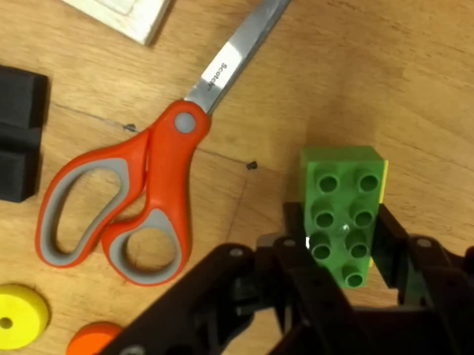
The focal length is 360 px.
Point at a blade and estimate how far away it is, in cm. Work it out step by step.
Location: (221, 73)
Edges: (227, 42), (250, 59)
Size in pixels = sqrt((250 - 227)^2 + (59 - 42)^2) = 29 px
Real size: about 1.4 cm
Depth = focal length * real size / size in pixels = 360 * 1.4 / 29 = 17.4 cm
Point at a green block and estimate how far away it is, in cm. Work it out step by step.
Location: (341, 189)
Edges: (304, 217), (375, 217)
Size in pixels = 375 - 304 = 71 px
Real size: about 3.0 cm
Depth = focal length * real size / size in pixels = 360 * 3.0 / 71 = 15.2 cm
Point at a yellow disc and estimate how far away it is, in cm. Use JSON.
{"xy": [10, 312], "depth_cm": 20.2}
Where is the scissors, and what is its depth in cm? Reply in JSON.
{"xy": [148, 160], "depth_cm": 19.1}
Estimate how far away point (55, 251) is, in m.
0.20
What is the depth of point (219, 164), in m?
0.21
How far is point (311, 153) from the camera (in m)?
0.16
